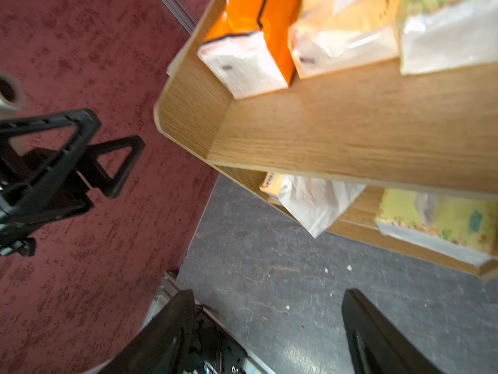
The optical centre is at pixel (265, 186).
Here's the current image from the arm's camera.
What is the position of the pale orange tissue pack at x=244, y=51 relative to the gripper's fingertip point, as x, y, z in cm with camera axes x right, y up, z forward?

(-2.1, 17.3, 11.3)

